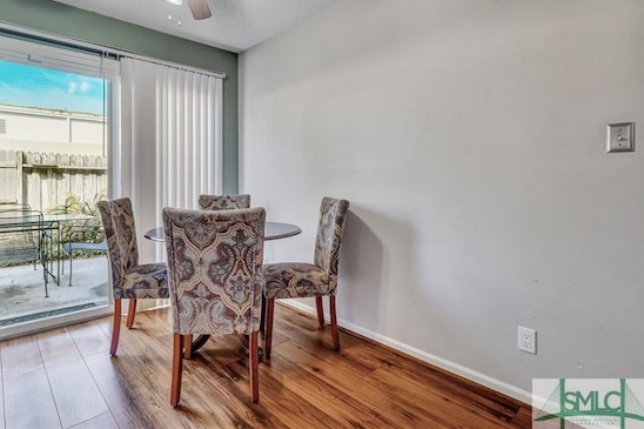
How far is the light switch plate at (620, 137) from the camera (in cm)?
142.6
